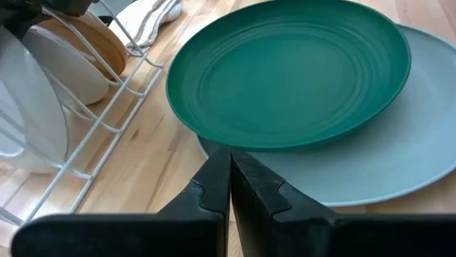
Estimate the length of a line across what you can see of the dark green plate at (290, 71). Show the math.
Real size ≈ 24.4 cm
Edges: (167, 93), (409, 53)
Size in pixels = √((409 − 167)² + (93 − 53)²) = 245 px
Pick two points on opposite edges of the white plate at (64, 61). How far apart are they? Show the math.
Real size ≈ 4.2 cm
Edges: (55, 76), (77, 51)
Size in pixels = √((77 − 55)² + (76 − 51)²) = 33 px
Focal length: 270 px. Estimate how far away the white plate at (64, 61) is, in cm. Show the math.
Depth = focal length × real size ÷ size in pixels = 270 × 4.2 ÷ 33 = 34.4 cm
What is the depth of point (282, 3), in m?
0.373
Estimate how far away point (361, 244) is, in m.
0.036
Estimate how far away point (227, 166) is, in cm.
8.4
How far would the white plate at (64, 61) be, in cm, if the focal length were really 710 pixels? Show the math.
Depth = focal length × real size ÷ size in pixels = 710 × 4.2 ÷ 33 = 90.4 cm
